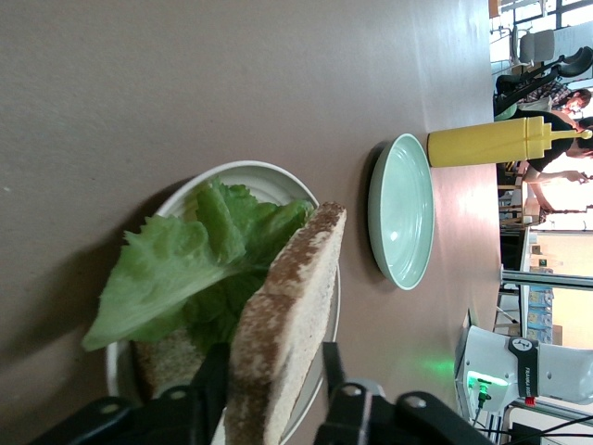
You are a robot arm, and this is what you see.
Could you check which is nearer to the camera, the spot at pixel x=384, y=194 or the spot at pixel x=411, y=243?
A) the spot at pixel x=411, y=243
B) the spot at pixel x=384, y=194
B
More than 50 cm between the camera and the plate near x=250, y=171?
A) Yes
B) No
B
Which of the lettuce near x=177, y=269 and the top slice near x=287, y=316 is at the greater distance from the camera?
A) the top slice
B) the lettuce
B
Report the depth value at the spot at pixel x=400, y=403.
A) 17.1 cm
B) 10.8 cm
B
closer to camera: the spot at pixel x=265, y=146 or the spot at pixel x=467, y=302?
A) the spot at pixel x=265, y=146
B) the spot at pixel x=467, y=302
A
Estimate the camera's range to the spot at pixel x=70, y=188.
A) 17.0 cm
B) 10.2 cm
A
